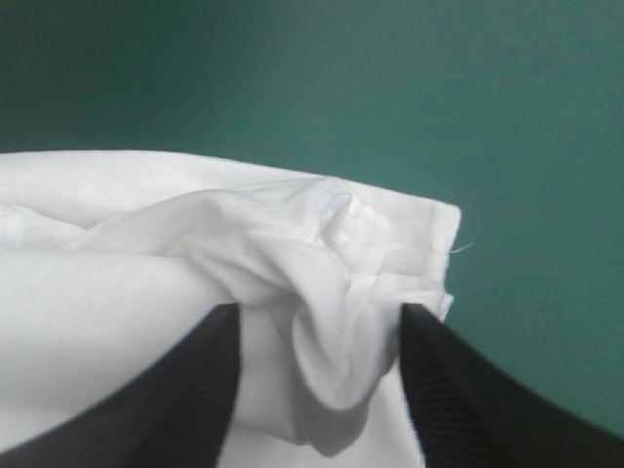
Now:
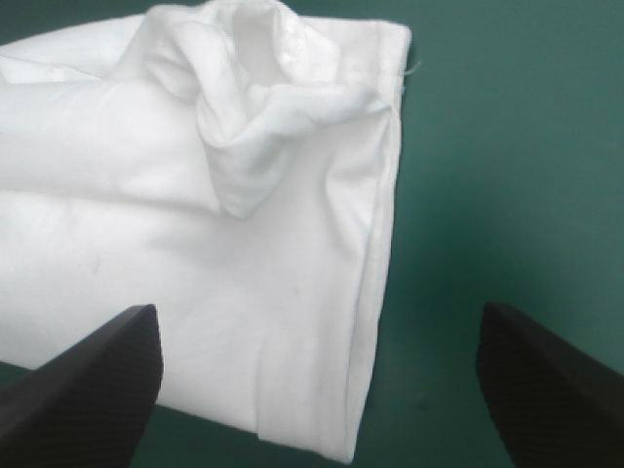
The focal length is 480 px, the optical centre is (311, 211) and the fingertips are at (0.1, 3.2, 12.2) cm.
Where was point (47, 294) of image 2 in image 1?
out of view
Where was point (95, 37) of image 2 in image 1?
[67, 172]
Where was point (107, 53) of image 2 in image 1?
[88, 194]
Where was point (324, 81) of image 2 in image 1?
[378, 259]
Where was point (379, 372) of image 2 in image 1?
out of view
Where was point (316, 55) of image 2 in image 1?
[371, 234]
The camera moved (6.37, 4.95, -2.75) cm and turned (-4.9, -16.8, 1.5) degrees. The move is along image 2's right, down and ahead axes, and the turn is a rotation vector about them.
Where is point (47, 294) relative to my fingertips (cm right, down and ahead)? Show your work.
Same point in image 1: out of view, so can't triangulate
Depth ≈ 22.1 cm
Right of the camera ≈ -12.0 cm
Down from the camera ≈ 3.8 cm
Offset = (right, down, depth) − fingertips = (-12.0, 3.8, 22.1) − (0.1, 3.2, 12.2) = (-12.1, 0.6, 9.9) cm
Between the fingers? no
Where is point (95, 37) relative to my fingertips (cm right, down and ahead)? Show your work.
Same point in image 1: (67, 172)
Lens distortion: small
Corrected for the turn = (67, 172) rotated by (4.9, 16.8, -1.5) degrees = (222, 140)
Disparity in x = 222 − 95 = 127 px
Pixels from centre = 222 − 311 = -89 px
Depth = (focal length × move right − pixels from centre × move ahead) ÷ disparity = (480 × 6.37 − (-89) × (-2.75)) ÷ 127 = (3057.6 − 244.75) ÷ 127 = 2812.85 ÷ 127 = 22.1 cm
Right of the camera ≈ -9.9 cm
Down from the camera ≈ -7.9 cm
Offset = (right, down, depth) − fingertips = (-9.9, -7.9, 22.1) − (0.1, 3.2, 12.2) = (-10.0, -11.1, 9.9) cm
Between the fingers? no
